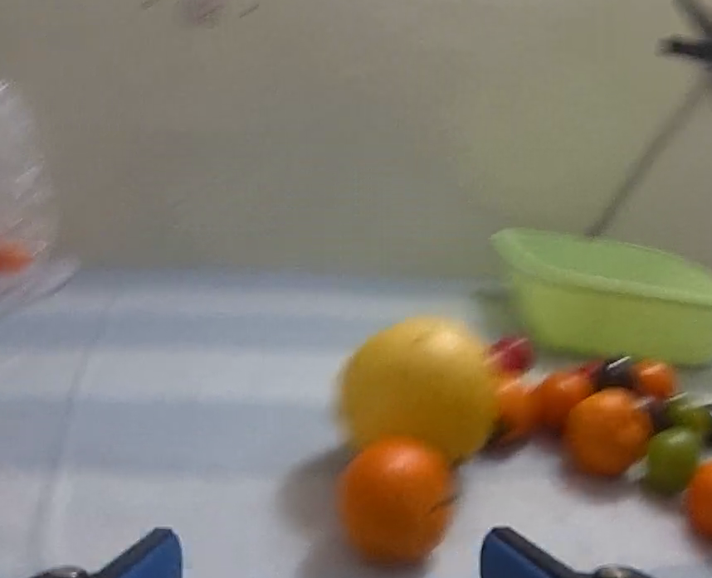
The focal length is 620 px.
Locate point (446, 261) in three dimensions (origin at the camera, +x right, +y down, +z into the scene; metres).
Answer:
(0.085, -0.027, 0.580)

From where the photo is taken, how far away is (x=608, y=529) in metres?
0.230

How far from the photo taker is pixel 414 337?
0.794 feet

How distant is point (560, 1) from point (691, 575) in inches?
19.51

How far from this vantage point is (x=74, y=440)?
259 millimetres

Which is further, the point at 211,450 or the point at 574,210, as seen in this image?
the point at 574,210

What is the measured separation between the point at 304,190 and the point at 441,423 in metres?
0.342

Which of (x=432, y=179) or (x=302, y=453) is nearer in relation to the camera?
(x=302, y=453)

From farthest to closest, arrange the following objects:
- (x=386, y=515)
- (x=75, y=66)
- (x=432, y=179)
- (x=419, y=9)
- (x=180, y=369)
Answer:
(x=432, y=179)
(x=419, y=9)
(x=75, y=66)
(x=180, y=369)
(x=386, y=515)

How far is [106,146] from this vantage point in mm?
486

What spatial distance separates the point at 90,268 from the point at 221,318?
0.174 meters

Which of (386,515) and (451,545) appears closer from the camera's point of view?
(386,515)

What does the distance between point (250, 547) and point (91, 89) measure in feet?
1.358

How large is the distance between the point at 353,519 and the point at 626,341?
27.3 centimetres

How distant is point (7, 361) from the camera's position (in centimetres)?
32.7

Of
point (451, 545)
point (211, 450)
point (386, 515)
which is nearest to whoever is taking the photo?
point (386, 515)

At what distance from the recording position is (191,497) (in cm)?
23.2

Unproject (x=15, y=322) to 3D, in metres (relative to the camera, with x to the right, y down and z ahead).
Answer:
(-0.236, 0.015, 0.384)

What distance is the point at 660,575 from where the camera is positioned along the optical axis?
204 mm

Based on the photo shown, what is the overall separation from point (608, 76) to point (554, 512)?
0.460 m

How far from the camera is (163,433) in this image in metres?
0.273

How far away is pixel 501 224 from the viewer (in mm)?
578

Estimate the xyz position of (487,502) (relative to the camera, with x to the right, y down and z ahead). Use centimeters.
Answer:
(5.6, 8.8, 24.5)
